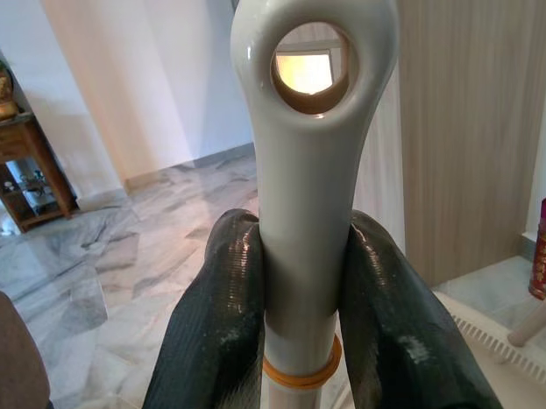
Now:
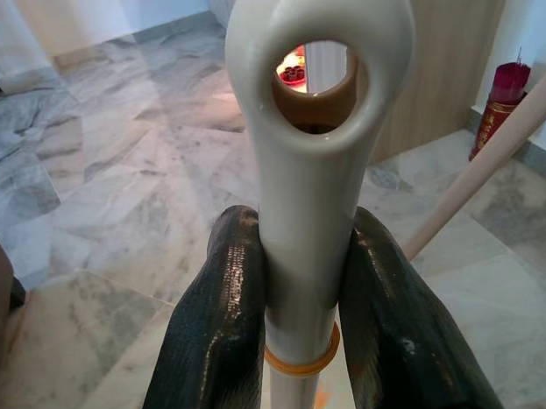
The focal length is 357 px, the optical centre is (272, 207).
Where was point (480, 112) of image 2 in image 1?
[533, 240]
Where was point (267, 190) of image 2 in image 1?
moved
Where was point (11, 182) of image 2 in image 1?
[69, 294]
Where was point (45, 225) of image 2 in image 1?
[89, 341]
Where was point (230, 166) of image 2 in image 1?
hidden
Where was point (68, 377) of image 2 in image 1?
out of view
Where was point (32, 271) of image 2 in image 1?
[67, 392]
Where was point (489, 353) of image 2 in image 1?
out of view
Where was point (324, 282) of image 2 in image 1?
on the gripper
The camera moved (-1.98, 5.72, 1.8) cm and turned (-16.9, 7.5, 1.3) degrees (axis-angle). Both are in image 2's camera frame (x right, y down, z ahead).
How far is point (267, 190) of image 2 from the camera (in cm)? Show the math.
In image 1: it moved, so can't triangulate
Depth ≈ 6.8 cm
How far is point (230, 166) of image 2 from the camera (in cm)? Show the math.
In image 1: hidden, so can't triangulate
Depth ≈ 125.6 cm
